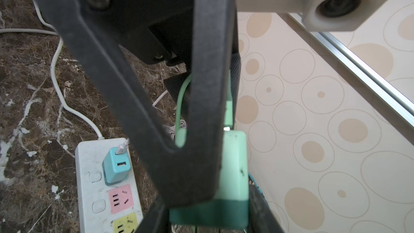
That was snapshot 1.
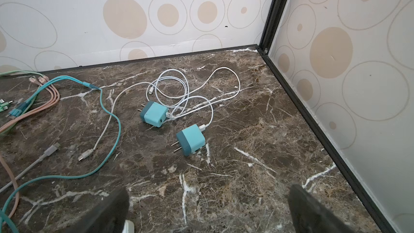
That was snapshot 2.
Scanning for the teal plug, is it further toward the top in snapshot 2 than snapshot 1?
yes
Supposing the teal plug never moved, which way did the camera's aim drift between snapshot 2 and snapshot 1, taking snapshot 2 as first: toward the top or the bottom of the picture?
the top
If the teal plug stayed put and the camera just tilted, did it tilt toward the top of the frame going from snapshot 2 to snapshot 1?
yes
